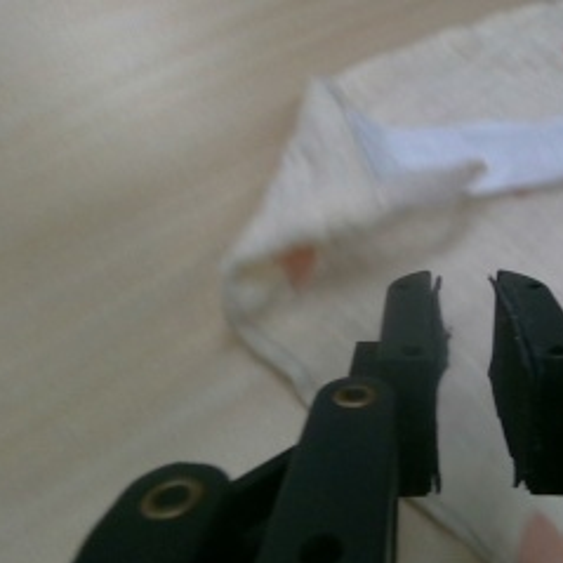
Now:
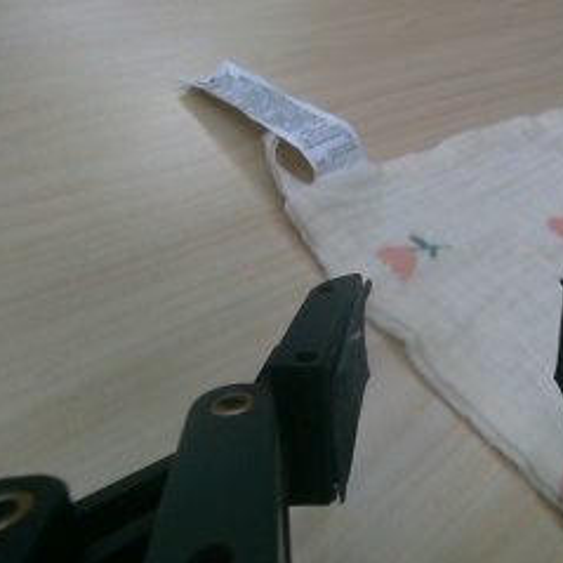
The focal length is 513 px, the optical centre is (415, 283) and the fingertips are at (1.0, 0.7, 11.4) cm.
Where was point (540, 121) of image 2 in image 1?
[479, 31]
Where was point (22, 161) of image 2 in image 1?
out of view
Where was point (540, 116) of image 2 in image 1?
[479, 25]
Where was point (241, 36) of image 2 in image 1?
out of view
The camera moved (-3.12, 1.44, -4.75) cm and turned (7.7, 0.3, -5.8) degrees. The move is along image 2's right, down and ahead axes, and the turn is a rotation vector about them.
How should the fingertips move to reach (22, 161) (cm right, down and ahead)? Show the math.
In image 1: out of view, so can't triangulate
Estimated depth ≈ 18.0 cm
Right of the camera = (x - centre x) · depth / focal length = (22 - 415) · 18.0 / 513 = -13.8 cm
Down from the camera = (y - centre y) · depth / focal length = (161 - 283) · 18.0 / 513 = -4.3 cm
Offset = (right, down, depth) - fingertips = (-13.8, -4.3, 18.0) - (1.0, 0.7, 11.4) = (-14.8, -5.0, 6.6) cm
Between the fingers? no
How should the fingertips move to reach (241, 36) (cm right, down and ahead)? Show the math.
In image 1: out of view, so can't triangulate
Estimated depth ≈ 25.7 cm
Right of the camera ≈ -8.8 cm
Down from the camera ≈ -12.5 cm
Offset = (right, down, depth) - fingertips = (-8.8, -12.5, 25.7) - (1.0, 0.7, 11.4) = (-9.8, -13.2, 14.3) cm
Between the fingers? no
